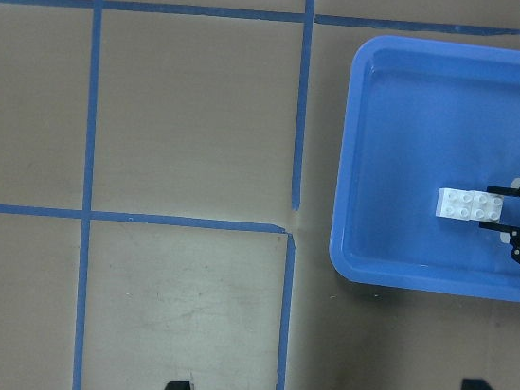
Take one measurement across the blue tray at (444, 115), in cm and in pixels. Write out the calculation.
Physical size ≈ 26.4 cm
Edges: (460, 293), (489, 47)
Size in pixels = sqrt((489 - 460)^2 + (293 - 47)^2) = 248 px
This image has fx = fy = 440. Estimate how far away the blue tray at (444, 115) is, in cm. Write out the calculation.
Depth = focal length * physical size / size in pixels = 440 * 26.4 / 248 = 46.8 cm
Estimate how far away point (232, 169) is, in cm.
50.9
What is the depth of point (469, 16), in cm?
49.3
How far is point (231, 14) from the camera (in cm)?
50.0
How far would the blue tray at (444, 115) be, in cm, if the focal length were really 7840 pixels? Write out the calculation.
Depth = focal length * physical size / size in pixels = 7840 * 26.4 / 248 = 834.6 cm
